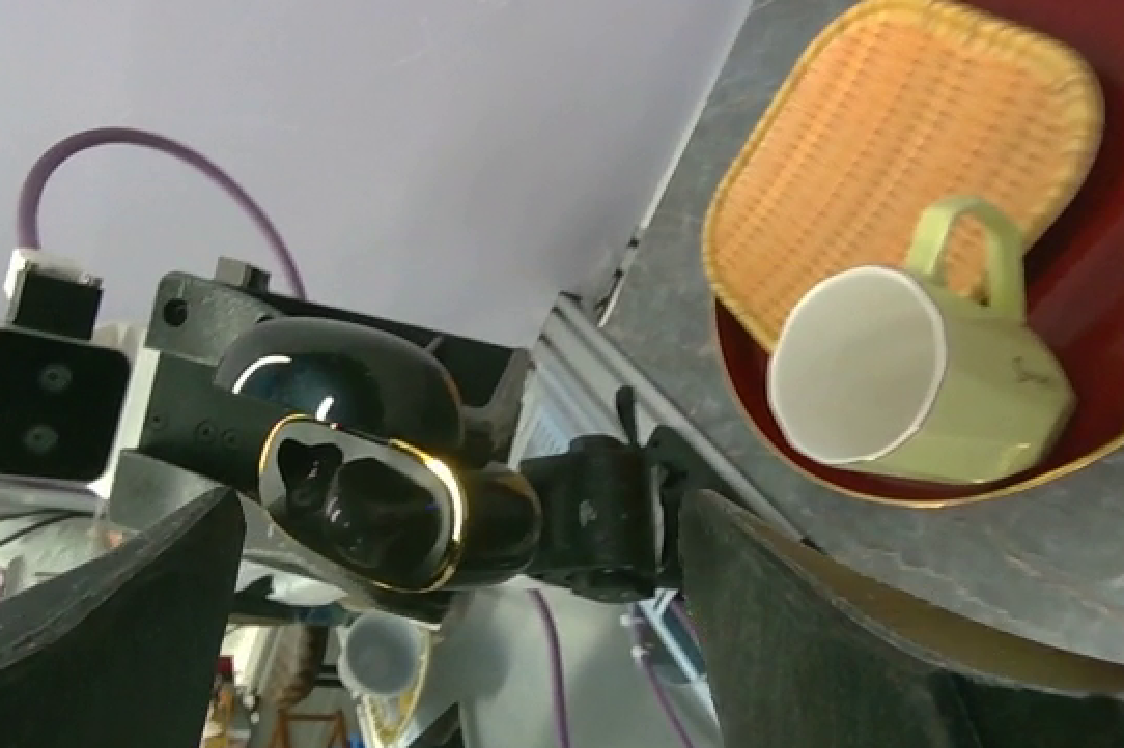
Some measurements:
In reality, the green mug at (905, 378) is four inches wide.
